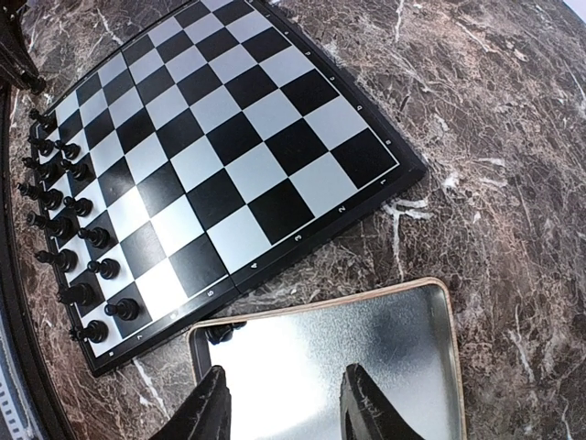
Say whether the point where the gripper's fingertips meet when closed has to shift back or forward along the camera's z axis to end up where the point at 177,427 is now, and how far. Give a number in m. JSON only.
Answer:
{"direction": "back", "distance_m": 0.035}

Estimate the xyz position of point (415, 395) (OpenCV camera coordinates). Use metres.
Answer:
(0.085, 0.113, 0.170)

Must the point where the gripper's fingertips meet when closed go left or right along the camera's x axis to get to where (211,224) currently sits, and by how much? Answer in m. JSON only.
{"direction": "left", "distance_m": 0.048}

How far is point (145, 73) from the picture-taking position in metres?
0.243

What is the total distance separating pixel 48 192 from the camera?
0.717ft

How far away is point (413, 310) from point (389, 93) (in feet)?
0.522

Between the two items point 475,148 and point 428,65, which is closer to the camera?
point 475,148

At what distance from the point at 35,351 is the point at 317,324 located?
0.273m

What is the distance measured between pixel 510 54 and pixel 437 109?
11.6cm

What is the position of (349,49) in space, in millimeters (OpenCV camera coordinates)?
(54, -143, 234)

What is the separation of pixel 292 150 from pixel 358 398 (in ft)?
0.523

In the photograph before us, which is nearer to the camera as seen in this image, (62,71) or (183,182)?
(183,182)

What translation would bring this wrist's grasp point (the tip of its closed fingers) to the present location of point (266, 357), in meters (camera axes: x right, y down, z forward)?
(-0.012, 0.037, 0.098)

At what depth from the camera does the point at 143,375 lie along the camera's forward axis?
0.201m

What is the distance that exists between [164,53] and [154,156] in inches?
4.25

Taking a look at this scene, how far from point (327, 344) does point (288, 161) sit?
0.119m

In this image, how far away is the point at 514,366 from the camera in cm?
16.1

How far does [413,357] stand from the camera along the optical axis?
0.177 m

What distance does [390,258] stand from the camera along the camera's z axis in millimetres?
194

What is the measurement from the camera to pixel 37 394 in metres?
0.210

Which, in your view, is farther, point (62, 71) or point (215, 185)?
point (62, 71)

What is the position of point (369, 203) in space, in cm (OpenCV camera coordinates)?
(5.2, -1.1, 18.8)

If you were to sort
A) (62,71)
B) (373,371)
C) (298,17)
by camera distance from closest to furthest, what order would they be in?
(373,371)
(298,17)
(62,71)

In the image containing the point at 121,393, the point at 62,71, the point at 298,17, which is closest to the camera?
the point at 121,393

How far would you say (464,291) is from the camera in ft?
0.591

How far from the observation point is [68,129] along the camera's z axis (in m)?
0.247

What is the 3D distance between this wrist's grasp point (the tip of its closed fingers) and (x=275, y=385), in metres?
0.108
